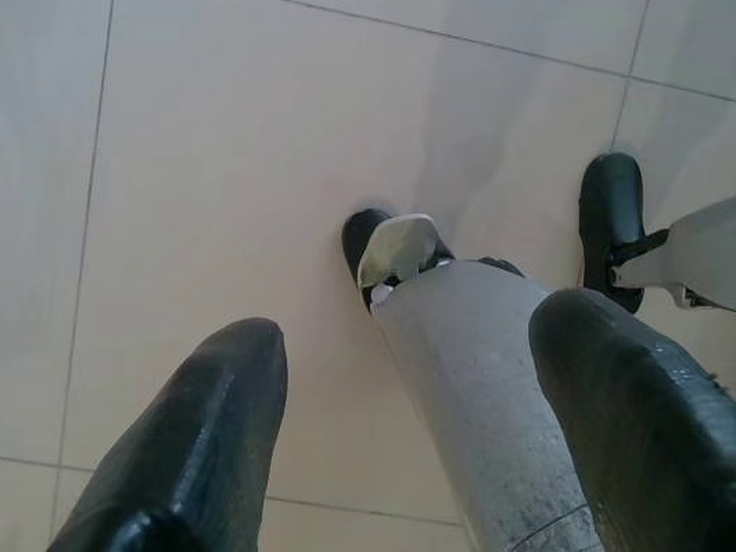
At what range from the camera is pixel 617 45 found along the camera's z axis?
0.678 meters

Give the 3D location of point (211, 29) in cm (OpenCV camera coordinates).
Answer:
(-18.0, -28.2, 63.9)

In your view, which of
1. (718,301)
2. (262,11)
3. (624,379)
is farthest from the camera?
(262,11)

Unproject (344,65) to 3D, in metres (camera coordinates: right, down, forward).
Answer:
(-0.028, -0.246, 0.658)

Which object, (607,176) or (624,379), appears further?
(607,176)

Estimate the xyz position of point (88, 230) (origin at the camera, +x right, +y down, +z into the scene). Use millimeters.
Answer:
(-336, -54, 671)

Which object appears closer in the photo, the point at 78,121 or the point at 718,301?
the point at 718,301

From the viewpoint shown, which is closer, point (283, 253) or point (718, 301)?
point (718, 301)

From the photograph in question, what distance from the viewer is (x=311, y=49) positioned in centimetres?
65.1

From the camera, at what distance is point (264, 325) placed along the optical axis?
96 mm

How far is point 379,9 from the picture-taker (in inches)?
25.58

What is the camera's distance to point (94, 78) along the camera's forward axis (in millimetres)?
641

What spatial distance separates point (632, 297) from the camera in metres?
0.674

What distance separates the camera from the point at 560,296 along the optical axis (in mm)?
99

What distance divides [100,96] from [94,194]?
0.375 feet

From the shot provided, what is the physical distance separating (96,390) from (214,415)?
0.726 meters

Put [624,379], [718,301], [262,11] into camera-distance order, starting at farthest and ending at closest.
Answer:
[262,11] → [718,301] → [624,379]

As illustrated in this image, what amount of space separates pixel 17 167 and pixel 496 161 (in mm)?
572

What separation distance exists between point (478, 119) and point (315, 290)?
0.288 m

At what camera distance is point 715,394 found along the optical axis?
6.6 cm

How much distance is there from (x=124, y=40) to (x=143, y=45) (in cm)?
2.2

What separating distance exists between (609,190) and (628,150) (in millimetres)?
66

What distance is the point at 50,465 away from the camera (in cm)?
72.1
